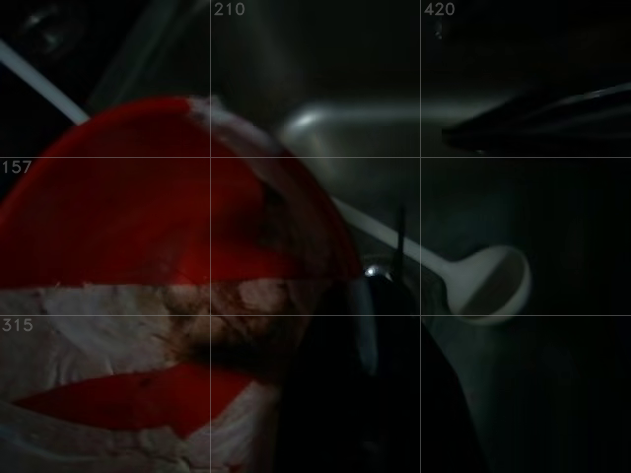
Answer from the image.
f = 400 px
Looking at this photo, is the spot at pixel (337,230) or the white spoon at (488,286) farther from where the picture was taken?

white spoon at (488,286)

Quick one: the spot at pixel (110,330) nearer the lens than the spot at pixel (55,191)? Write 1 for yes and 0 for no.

0

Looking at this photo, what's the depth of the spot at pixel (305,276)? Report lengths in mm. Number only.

129

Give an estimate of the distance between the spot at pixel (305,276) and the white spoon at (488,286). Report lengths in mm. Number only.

256

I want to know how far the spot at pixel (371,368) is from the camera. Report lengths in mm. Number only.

69

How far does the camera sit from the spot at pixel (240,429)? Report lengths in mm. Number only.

136

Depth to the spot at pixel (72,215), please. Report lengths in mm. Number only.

139

